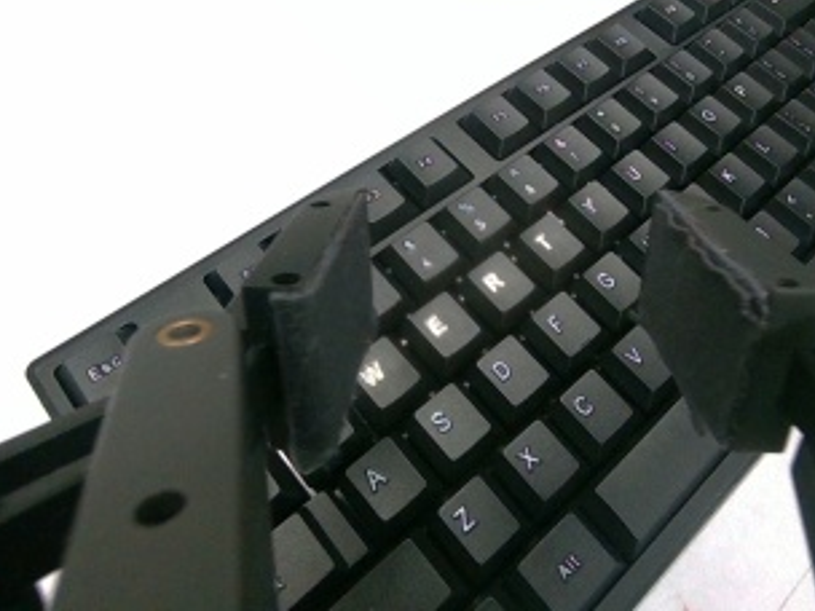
Can you tell how far the letter keys near 553,245 is from the camera in cm? Just the number.
15.5
Before I do anything, I need to know how wide the letter keys near 553,245 is. In cm, please. Just the number.
1.6
